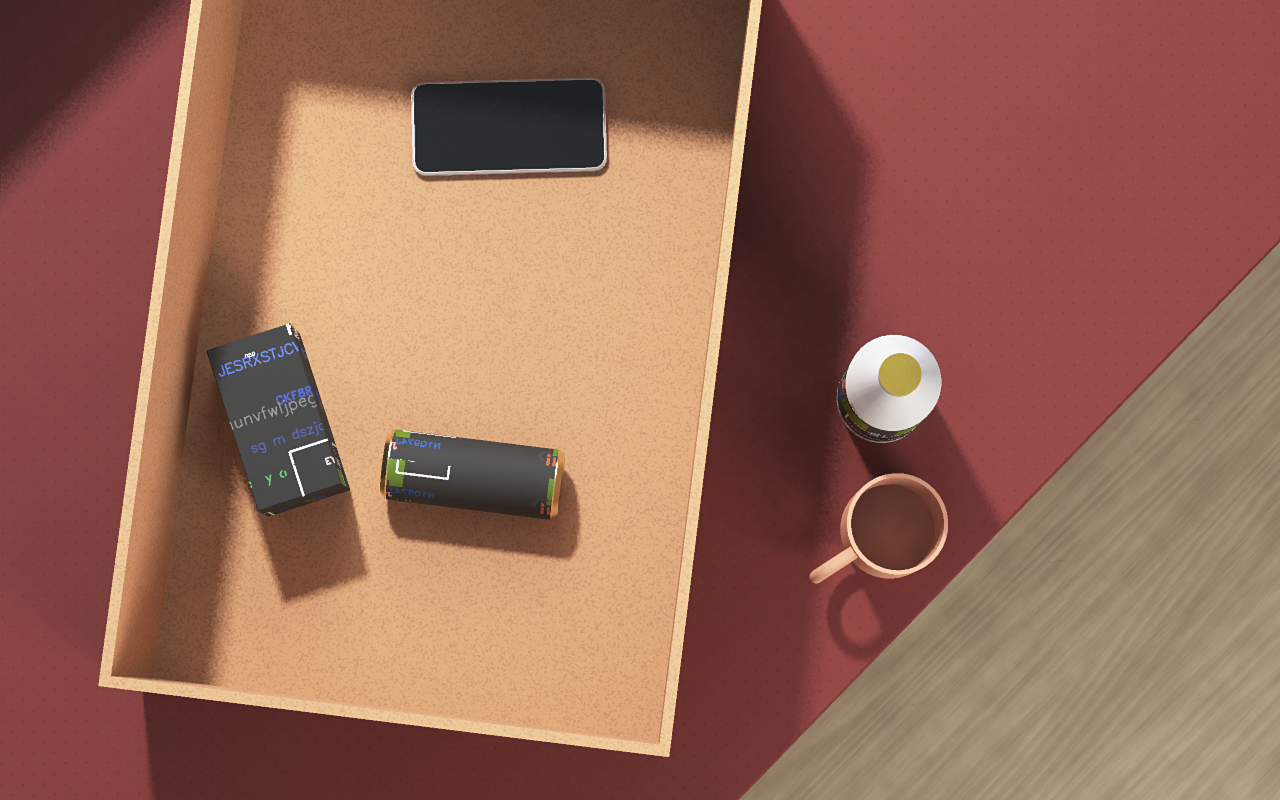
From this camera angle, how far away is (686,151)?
2788 mm

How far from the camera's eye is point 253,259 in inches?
109.54

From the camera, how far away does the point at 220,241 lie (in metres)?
2.784

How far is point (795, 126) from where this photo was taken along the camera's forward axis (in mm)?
2793

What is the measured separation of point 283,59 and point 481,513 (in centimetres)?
38.0

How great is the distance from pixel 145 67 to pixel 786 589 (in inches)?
24.88

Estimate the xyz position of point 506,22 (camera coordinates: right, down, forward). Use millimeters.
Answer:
(-102, -289, 2797)

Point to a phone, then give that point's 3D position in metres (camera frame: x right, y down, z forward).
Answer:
[508, 126], at (-0.100, -0.208, 2.782)

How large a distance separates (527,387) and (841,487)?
0.821 ft

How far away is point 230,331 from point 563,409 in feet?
0.854

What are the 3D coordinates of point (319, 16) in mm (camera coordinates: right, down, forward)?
(-246, -294, 2797)

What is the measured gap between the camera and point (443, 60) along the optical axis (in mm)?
2795

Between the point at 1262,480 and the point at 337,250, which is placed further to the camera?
the point at 1262,480

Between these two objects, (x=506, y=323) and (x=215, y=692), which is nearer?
(x=215, y=692)

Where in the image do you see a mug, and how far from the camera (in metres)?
(890, 528), 2.764 metres

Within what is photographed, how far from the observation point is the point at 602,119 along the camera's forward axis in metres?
2.782

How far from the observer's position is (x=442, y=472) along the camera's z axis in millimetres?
2716

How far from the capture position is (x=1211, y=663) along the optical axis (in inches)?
140.96
